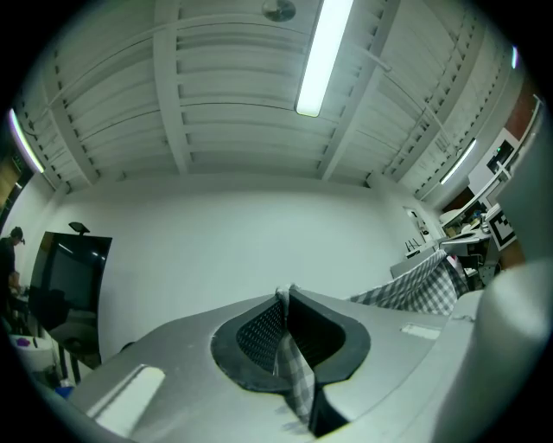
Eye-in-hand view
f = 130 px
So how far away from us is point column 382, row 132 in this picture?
Approximately 1.180 m.
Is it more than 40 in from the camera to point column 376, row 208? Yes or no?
Yes.
